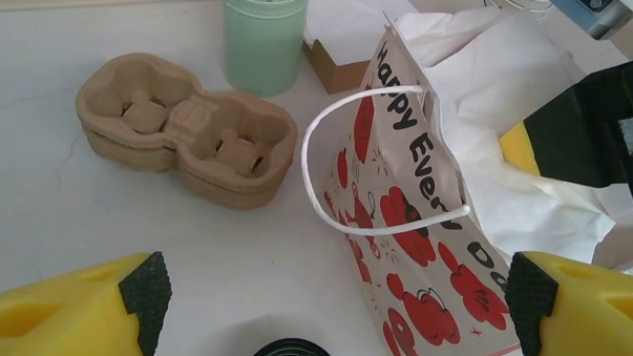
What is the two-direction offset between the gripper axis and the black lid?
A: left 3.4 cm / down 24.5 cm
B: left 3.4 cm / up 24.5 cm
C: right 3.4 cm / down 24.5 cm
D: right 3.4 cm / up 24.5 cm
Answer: A
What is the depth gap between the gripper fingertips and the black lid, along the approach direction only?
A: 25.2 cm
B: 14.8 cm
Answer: B
